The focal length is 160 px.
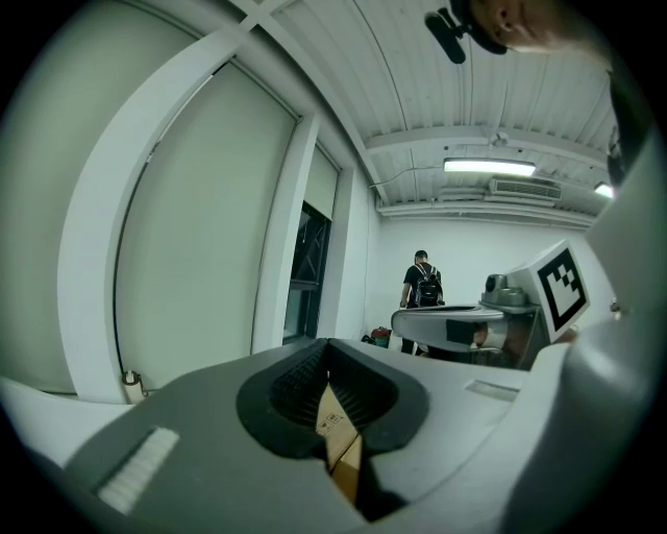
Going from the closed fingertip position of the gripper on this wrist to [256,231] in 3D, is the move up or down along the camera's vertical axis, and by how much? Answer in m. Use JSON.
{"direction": "up", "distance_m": 0.278}

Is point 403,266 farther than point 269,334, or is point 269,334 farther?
point 403,266

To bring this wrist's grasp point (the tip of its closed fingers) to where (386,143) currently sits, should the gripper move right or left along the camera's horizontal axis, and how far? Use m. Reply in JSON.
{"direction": "right", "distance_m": 0.635}

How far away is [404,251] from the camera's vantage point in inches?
109.76

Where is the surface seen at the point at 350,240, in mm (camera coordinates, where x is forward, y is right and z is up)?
(1813, 226, 285)

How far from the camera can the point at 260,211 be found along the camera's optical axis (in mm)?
987

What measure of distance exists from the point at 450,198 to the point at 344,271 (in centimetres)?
227.0

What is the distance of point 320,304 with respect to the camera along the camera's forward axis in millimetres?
1741

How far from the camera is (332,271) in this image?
1.737 meters

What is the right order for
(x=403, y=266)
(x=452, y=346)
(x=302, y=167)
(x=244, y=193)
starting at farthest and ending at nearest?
(x=403, y=266) > (x=302, y=167) > (x=244, y=193) > (x=452, y=346)

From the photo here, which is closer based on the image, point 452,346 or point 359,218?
point 452,346

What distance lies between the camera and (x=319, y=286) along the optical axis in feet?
5.788

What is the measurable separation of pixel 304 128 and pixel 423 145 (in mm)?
1307

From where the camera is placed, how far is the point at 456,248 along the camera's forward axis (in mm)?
2377

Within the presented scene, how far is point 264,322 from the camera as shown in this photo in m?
0.932

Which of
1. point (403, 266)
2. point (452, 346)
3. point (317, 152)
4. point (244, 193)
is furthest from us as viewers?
point (403, 266)

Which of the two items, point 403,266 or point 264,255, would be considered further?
point 403,266

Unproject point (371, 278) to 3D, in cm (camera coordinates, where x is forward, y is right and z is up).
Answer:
(262.8, 68.8, -24.6)

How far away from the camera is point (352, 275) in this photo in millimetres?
1917

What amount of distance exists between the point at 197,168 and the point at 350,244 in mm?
1560

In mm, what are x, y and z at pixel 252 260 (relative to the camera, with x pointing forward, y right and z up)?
(962, -514, 29)

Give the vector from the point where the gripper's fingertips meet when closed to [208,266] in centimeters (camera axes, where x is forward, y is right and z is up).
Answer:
(61.7, -67.3, 4.3)

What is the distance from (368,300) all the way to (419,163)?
2296 millimetres

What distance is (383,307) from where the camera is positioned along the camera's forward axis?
2789mm

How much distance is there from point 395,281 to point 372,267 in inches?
21.74

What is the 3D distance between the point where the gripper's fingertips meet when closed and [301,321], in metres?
1.831

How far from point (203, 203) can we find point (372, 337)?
283.4cm
